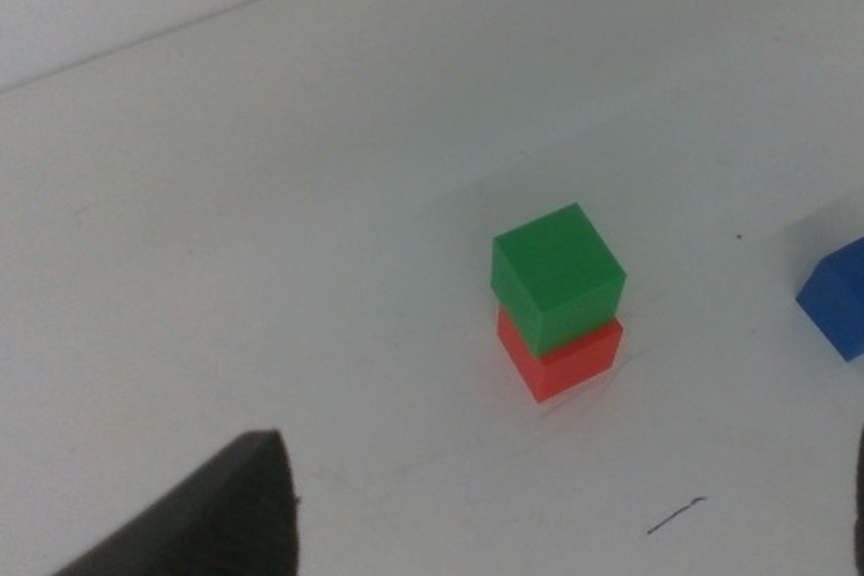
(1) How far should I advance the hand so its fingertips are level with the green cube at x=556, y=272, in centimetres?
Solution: 31.3 cm ahead.
